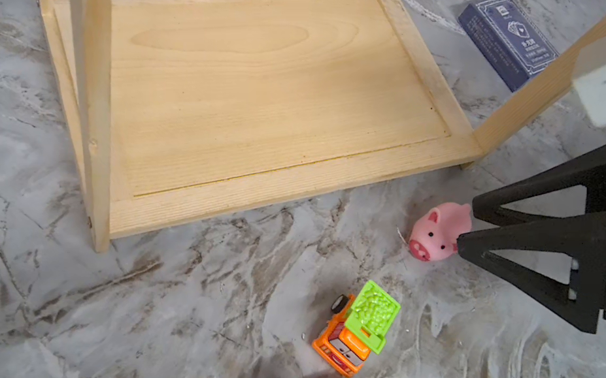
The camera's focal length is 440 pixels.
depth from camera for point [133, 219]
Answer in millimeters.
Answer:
241 mm.
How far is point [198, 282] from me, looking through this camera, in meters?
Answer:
0.263 m.
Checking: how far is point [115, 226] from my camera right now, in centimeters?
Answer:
23.5 cm.
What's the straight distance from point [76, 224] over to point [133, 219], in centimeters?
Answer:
4.1 cm.
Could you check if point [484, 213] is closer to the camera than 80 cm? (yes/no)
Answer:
Yes.
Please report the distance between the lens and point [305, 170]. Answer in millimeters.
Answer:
307 mm.
